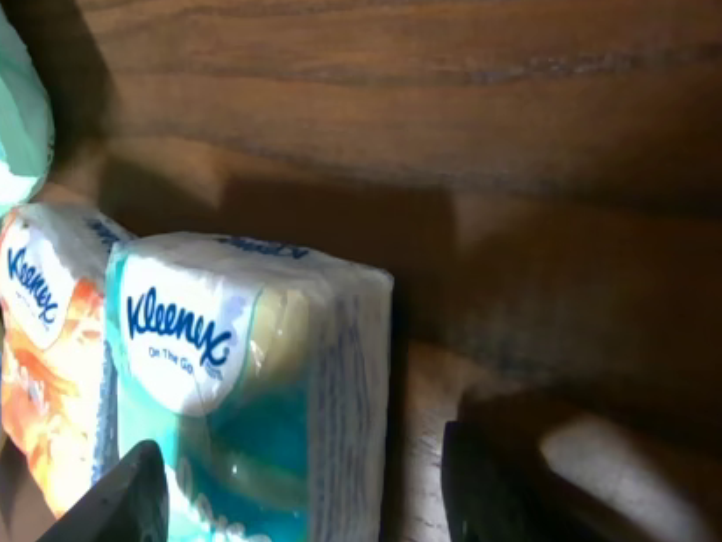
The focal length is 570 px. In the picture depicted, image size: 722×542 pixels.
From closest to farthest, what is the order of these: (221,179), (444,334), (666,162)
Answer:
(666,162), (444,334), (221,179)

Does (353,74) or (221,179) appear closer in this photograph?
(353,74)

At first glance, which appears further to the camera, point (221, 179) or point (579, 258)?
point (221, 179)

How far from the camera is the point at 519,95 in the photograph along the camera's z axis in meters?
0.08

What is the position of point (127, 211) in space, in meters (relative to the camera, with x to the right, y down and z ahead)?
(-0.063, -0.016, 0.147)

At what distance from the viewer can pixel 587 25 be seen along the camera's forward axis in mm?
78

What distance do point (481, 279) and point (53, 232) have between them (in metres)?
0.10

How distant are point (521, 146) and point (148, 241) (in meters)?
0.07

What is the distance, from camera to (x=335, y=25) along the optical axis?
10.0 centimetres

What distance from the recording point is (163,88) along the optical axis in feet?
0.42

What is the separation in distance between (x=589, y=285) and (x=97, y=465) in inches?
4.24

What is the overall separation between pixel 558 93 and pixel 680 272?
28 mm

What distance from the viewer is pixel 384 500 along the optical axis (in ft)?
0.36

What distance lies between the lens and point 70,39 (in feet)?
0.49

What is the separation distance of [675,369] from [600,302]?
0.040 ft

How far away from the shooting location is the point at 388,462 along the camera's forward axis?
0.358ft

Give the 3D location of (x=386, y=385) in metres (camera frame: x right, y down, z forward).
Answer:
(0.004, 0.020, 0.100)

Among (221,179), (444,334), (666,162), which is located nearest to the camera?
(666,162)

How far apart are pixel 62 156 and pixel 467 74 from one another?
12.9 cm

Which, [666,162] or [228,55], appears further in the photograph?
[228,55]

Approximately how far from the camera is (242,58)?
0.11 m

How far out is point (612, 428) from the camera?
84 millimetres

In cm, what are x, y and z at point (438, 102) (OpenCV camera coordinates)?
(1.2, -2.6, 9.1)
